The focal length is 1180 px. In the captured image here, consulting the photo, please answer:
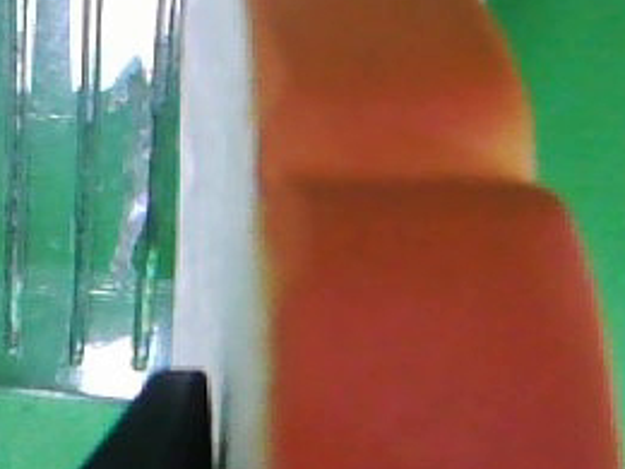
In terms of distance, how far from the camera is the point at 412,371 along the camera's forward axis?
2.43 inches

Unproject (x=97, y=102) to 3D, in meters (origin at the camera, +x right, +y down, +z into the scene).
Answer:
(-0.034, -0.021, 0.186)

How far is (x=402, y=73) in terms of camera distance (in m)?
0.074

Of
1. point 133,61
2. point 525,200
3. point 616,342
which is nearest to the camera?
point 525,200

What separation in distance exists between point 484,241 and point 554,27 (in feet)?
0.409

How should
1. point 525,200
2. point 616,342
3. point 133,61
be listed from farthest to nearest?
point 616,342 → point 133,61 → point 525,200

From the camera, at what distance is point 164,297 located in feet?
0.665

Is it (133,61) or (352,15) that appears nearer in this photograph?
(352,15)

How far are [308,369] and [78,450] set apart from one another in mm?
168

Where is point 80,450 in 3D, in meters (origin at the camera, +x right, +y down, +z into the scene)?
(-0.042, 0.039, 0.221)

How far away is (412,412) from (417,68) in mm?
24

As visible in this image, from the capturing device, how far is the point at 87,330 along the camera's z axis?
0.206 meters

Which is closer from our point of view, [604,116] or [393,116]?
[393,116]

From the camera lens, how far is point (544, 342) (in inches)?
2.46

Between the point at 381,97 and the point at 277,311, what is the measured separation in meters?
0.016

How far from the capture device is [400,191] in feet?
0.225

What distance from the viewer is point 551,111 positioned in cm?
18.9

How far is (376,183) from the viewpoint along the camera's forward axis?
0.069 m

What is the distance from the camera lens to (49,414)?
0.216 m

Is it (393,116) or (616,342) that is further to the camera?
(616,342)

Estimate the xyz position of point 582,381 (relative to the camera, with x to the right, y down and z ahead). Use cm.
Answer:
(1.4, 0.8, 6.2)
